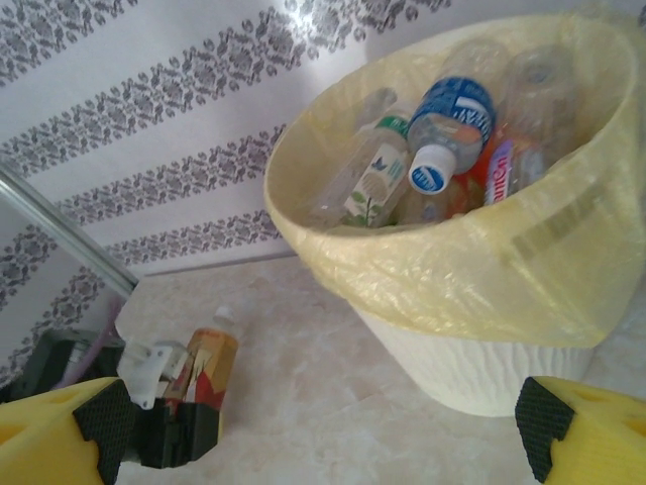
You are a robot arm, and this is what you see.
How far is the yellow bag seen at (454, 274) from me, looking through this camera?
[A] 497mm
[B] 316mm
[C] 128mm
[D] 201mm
D
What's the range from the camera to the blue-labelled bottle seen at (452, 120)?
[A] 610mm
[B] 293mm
B
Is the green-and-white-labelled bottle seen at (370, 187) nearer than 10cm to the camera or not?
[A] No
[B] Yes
A
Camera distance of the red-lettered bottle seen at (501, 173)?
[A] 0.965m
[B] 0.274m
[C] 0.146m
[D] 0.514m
B
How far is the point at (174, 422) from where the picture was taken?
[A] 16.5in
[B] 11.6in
A
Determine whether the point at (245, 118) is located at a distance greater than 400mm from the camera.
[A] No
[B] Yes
B
